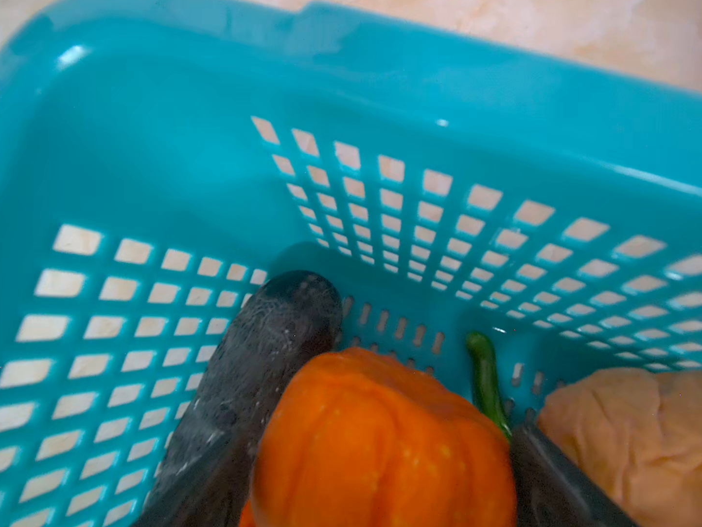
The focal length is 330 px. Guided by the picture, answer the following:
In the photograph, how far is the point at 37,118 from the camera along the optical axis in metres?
0.07

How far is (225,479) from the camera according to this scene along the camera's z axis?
0.282ft

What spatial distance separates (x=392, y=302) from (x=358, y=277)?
0.76 inches

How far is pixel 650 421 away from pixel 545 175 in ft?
0.27

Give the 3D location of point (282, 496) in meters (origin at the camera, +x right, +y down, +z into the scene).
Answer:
(-0.015, 0.051, 0.079)

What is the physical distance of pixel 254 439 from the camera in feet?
0.41

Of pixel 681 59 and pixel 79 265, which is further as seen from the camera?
pixel 681 59

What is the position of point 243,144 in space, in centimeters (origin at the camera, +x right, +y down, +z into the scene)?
(-2.8, -2.9, 8.8)

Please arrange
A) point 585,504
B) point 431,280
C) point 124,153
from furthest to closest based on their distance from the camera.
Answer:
point 431,280, point 124,153, point 585,504

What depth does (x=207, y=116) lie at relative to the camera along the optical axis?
0.08 m

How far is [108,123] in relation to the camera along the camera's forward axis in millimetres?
78

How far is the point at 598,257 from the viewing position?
7.0cm

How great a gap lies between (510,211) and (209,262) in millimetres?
106

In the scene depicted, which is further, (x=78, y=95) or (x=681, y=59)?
(x=681, y=59)

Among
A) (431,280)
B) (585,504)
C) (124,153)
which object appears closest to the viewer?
(585,504)

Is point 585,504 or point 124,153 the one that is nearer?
point 585,504

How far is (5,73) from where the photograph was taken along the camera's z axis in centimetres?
7.0

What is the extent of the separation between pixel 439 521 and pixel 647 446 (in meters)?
0.06

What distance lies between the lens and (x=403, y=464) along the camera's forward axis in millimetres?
73

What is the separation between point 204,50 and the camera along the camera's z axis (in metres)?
0.07

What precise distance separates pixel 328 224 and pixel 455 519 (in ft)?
0.29

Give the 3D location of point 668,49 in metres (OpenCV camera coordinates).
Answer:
(0.150, -0.094, 0.139)

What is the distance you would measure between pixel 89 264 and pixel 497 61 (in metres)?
0.11
